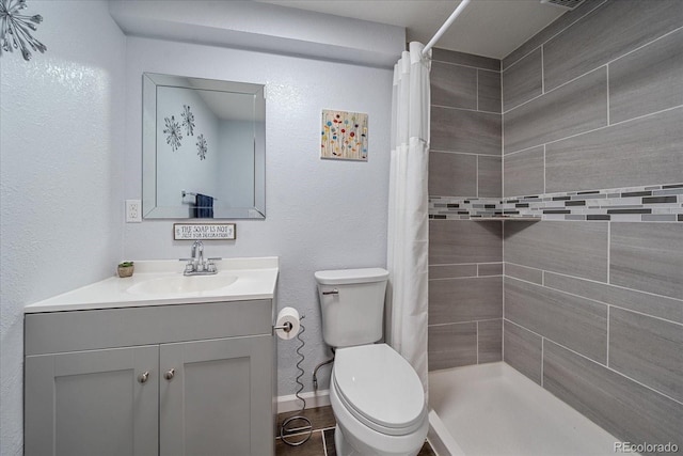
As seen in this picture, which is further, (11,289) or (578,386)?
(578,386)

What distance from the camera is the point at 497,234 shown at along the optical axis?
1.79 m

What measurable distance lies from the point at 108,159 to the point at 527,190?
2.34 metres

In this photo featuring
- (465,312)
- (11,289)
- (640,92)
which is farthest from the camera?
(465,312)

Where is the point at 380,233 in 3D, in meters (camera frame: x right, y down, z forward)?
(0.25, 0.03, 1.62)

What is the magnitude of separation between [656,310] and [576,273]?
1.04 ft

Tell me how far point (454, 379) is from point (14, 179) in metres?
2.30

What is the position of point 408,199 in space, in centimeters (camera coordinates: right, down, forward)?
(36, -16, 136)

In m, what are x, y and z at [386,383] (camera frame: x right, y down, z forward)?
(0.19, 0.65, 1.06)

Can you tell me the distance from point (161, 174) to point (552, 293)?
2.29m

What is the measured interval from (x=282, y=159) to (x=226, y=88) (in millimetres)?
491

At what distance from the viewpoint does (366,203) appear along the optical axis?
1.60 m

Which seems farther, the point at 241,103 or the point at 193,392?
the point at 241,103

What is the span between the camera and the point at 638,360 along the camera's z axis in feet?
3.62

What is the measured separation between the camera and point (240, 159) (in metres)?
1.43

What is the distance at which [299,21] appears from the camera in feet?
4.51

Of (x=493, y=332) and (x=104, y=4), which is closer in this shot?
(x=104, y=4)

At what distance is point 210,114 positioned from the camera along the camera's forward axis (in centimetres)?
141

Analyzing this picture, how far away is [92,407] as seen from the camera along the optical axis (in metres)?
0.86

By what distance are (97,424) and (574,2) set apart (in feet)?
8.86

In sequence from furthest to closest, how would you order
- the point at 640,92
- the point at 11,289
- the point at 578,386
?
1. the point at 578,386
2. the point at 640,92
3. the point at 11,289

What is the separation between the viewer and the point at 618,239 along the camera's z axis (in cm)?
118

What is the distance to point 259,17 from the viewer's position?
1336mm
